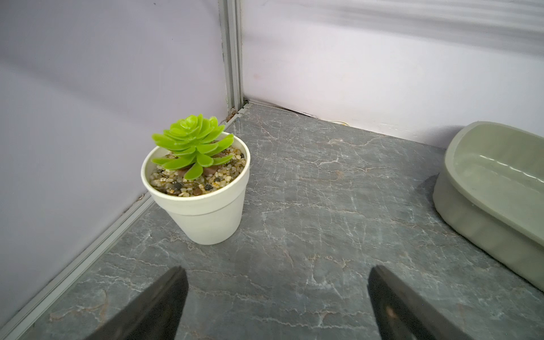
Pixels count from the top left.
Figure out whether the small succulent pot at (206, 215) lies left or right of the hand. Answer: Left
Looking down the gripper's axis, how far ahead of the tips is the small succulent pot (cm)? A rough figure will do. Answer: 7 cm
